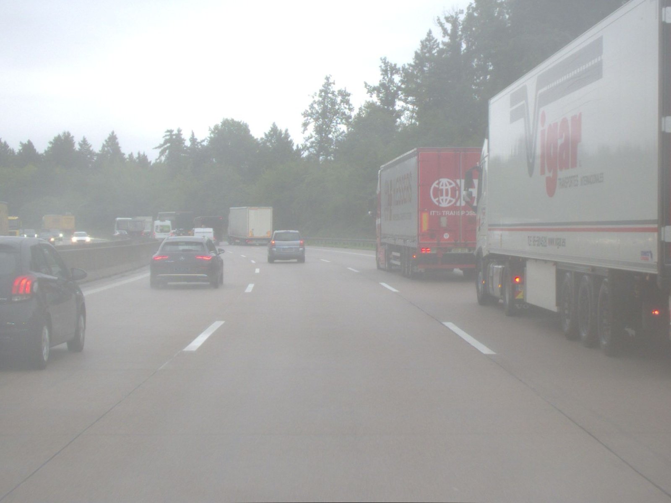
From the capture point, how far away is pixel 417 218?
41330mm

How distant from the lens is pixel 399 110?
1619 inches

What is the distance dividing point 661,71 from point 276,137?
2826 cm

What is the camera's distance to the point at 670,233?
13.5 m

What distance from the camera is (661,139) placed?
44.1ft

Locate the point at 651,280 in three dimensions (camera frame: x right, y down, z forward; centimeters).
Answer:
(298, 27, 1355)

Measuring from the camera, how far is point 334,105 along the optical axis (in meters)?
41.3

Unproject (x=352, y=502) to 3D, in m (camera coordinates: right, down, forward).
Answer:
(0.10, 1.42, 8.16)

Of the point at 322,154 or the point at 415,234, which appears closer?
the point at 322,154

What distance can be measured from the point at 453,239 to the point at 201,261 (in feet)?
27.4

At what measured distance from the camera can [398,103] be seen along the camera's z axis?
41.1m

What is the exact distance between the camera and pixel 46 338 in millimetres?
13898

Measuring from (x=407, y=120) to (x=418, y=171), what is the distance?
1.51 m

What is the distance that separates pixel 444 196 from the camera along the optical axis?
135 feet

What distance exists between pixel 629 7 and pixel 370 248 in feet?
92.2

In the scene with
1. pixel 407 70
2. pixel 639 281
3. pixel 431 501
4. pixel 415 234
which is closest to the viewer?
pixel 431 501

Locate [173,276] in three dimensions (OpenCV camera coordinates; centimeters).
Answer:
(-408, 62, 3623)

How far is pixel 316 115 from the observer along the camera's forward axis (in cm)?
4127

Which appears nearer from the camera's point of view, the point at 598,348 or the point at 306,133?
the point at 598,348

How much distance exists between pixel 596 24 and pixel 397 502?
669cm

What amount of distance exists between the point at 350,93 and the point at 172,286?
860cm

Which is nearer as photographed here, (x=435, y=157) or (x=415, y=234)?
(x=435, y=157)

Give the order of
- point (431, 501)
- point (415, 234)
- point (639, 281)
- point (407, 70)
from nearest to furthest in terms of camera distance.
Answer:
point (431, 501)
point (639, 281)
point (407, 70)
point (415, 234)
